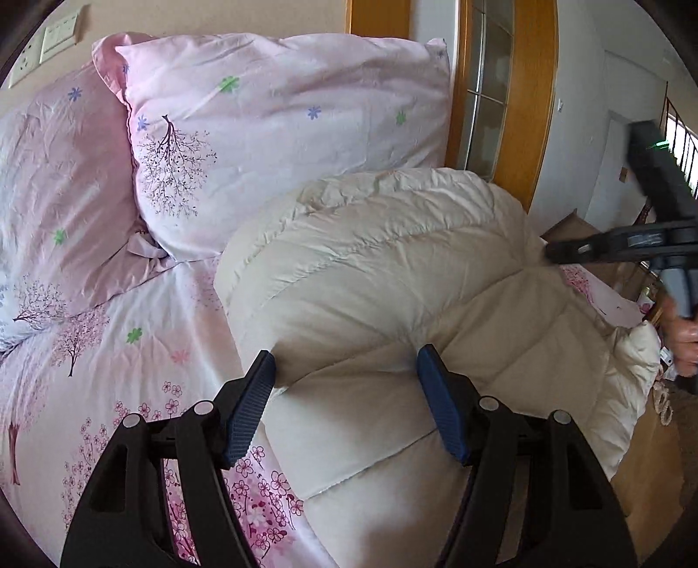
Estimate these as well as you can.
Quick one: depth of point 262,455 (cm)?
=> 15.3cm
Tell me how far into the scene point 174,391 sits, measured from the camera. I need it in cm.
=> 18.8cm
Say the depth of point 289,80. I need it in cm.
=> 23.4cm
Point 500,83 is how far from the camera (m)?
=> 1.064m
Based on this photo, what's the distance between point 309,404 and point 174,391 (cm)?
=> 16.4cm
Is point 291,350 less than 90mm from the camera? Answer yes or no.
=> no
